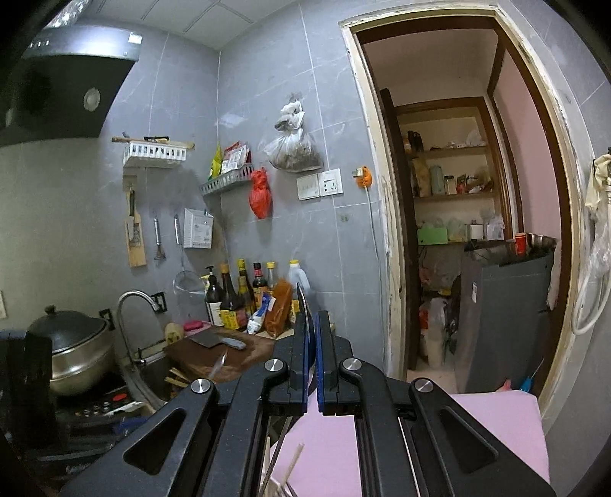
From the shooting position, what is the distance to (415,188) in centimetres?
171.9

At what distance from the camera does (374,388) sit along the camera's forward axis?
0.064m

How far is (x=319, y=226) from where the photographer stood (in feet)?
2.676

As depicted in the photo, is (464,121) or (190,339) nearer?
(190,339)

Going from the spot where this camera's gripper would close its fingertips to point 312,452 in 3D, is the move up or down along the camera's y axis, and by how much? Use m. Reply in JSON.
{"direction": "down", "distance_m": 0.289}

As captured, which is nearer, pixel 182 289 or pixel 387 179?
pixel 387 179

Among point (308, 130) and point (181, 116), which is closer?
point (308, 130)

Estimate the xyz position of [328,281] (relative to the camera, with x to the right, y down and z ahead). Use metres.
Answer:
(0.074, 0.082, 0.832)

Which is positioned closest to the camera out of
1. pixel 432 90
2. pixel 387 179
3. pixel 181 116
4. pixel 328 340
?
pixel 328 340

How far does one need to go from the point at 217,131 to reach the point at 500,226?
199.5 centimetres

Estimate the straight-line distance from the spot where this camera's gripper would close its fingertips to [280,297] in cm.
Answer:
68.5

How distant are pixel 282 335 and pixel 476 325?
917 millimetres

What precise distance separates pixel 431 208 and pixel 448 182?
0.934 ft

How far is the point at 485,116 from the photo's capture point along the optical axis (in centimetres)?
121.7

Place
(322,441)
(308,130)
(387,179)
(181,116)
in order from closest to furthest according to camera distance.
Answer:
(322,441) → (387,179) → (308,130) → (181,116)

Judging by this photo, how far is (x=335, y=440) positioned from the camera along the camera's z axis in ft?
1.040

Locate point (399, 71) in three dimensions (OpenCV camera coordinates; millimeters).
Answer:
(783, -1583, 1405)

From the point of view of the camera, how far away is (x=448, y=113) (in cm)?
144.8

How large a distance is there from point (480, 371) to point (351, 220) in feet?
3.382

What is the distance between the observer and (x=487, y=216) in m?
1.515

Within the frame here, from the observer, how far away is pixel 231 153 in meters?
0.890

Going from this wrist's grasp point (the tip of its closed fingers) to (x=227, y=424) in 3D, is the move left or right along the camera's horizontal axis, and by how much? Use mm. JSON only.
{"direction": "left", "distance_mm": 23}

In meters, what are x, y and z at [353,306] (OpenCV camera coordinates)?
(0.159, 0.169, 0.798)

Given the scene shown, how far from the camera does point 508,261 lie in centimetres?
78.6

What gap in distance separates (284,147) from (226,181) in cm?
29.1

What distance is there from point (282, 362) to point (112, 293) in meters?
0.864

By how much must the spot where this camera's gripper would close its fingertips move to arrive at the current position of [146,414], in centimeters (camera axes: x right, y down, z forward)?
(-36.7, 31.9, 21.7)
